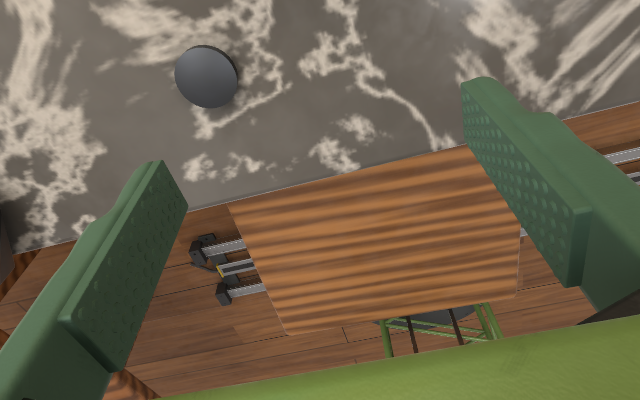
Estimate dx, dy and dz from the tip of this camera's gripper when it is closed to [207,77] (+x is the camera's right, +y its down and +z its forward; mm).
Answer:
(-98, -92, 221)

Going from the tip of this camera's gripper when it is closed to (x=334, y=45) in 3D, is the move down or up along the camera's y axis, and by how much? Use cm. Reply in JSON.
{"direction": "up", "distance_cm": 12.0}

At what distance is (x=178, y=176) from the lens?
44.0cm

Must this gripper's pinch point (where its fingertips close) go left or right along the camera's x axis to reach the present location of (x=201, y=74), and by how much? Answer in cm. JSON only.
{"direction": "left", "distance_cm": 10.3}

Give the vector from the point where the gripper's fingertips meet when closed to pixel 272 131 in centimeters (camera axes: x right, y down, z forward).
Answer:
(-4.5, -5.1, 26.7)

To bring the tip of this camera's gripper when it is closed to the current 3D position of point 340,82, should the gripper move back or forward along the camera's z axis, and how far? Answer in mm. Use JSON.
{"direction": "forward", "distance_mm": 240}

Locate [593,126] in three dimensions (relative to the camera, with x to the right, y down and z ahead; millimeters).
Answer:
(827, -222, 1238)

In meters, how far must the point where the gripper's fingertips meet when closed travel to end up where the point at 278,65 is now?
0.255

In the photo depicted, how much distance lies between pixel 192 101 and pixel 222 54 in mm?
54

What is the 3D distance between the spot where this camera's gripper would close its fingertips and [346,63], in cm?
25.5

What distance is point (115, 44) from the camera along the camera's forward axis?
1.181 feet

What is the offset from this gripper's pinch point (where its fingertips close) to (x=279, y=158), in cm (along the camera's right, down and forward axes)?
(-4.0, -2.6, 28.5)

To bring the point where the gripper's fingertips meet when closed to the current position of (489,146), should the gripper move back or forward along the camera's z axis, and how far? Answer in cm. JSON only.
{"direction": "back", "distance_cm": 3.1}

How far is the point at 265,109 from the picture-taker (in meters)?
0.399

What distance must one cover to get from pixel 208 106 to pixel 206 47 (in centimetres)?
5.4

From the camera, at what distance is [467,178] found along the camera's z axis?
2.421 ft

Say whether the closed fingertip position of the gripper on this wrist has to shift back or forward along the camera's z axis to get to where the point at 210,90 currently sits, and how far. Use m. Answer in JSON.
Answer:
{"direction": "forward", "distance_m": 0.228}

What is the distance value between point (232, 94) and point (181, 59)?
52 millimetres

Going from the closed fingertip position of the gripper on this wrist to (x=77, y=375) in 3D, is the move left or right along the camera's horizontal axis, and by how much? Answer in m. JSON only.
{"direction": "left", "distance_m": 0.052}

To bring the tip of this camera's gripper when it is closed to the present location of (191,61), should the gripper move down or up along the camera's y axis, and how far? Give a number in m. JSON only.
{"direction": "up", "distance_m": 0.104}
